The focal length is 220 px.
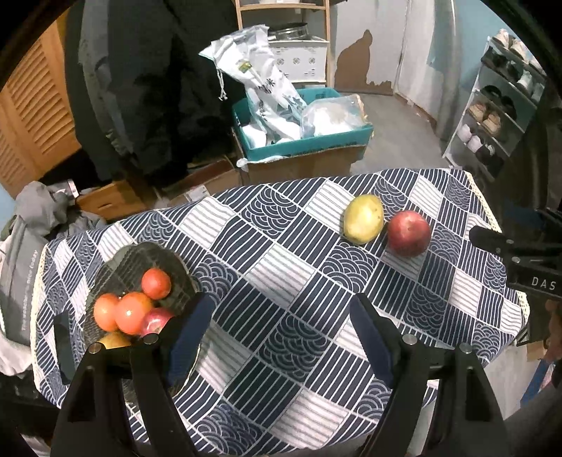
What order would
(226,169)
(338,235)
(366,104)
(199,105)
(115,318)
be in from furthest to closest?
(366,104) > (226,169) > (199,105) > (338,235) > (115,318)

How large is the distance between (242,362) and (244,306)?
72 millimetres

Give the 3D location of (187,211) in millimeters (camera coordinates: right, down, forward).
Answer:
(-151, -42, 331)

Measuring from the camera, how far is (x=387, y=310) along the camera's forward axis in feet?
0.879

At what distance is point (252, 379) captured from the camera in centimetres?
21.1

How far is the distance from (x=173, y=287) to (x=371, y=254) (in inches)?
12.11

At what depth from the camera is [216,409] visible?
0.197m

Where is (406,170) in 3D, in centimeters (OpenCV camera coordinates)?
(25.7, -13.5, 36.9)

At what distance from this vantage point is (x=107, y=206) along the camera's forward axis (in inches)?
27.14

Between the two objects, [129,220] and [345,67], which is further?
[345,67]

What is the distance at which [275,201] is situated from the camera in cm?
34.3

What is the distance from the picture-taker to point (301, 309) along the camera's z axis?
270 millimetres

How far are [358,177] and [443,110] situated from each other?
1.318m

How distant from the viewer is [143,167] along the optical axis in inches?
18.74

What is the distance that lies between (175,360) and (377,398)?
0.830ft

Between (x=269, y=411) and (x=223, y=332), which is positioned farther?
(x=223, y=332)

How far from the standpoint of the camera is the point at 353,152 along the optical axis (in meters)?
0.548
